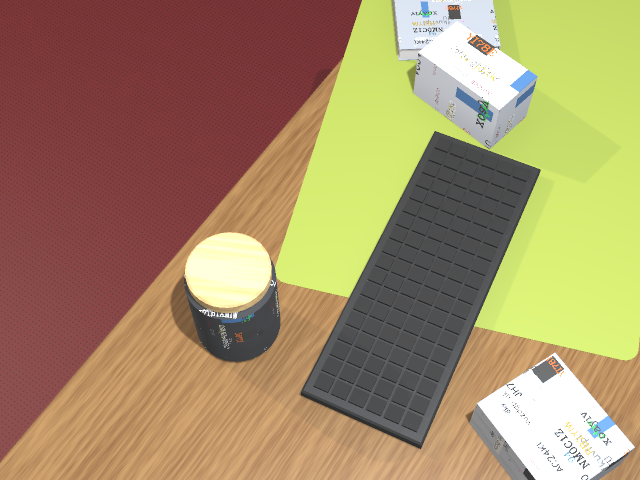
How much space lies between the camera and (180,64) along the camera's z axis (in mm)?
2307

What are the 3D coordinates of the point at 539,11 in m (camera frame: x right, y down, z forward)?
(0.283, -0.294, 1.211)

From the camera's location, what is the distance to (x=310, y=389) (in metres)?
0.94

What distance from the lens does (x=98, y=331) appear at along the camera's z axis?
194.2 cm

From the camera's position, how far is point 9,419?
1847mm

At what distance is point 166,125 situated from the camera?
7.257ft

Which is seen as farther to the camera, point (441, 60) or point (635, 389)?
point (441, 60)

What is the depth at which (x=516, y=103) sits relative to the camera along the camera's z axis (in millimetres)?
1065

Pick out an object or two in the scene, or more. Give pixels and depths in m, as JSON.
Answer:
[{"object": "keyboard", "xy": [422, 289], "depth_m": 0.988}, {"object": "jar", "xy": [233, 296], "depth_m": 0.866}]

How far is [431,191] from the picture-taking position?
1054 millimetres

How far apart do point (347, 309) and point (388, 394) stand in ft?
0.34

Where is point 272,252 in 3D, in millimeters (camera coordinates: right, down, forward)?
(-52, 14, 1033)

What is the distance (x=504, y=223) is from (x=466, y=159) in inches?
3.68

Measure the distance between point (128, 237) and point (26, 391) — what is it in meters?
0.39

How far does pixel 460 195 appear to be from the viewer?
1048mm

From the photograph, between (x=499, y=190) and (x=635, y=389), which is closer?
(x=635, y=389)

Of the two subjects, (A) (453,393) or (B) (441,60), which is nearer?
(A) (453,393)

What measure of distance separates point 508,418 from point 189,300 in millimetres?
318
